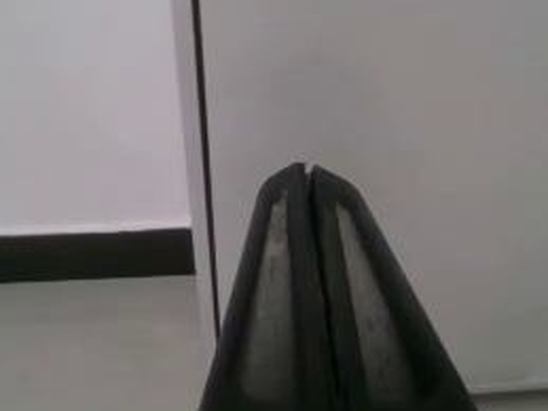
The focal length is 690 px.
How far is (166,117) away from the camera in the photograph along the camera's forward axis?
0.762 meters

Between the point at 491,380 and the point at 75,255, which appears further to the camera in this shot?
the point at 75,255

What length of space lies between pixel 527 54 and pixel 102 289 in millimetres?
656

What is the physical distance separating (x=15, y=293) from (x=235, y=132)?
0.600 meters

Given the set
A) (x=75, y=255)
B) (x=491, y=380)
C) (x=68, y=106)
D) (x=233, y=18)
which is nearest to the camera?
(x=233, y=18)

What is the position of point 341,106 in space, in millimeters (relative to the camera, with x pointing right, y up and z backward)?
(38, 56, -403)

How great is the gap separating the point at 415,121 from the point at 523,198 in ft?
0.354

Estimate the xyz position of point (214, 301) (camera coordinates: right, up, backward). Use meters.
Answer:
(-0.043, -0.068, -0.490)

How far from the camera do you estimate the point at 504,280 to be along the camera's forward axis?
20.67 inches

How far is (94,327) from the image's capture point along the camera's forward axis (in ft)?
2.820

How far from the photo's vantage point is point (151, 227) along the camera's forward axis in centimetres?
87.3

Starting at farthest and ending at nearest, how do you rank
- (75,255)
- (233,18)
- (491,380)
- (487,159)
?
(75,255), (491,380), (487,159), (233,18)

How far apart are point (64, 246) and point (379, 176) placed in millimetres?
547

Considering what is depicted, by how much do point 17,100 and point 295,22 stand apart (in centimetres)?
47.4

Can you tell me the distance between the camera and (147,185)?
0.832 metres

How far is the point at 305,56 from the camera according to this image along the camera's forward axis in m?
0.378

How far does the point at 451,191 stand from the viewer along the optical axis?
45.8 centimetres

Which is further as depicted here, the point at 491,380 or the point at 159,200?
the point at 159,200

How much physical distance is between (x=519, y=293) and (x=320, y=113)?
24.3 cm

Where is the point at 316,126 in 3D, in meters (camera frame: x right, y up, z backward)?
(0.024, 0.046, -0.411)

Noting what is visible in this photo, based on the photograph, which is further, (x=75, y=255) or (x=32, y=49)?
(x=75, y=255)

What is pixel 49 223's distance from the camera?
85.5cm

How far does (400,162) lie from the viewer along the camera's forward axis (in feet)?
1.431
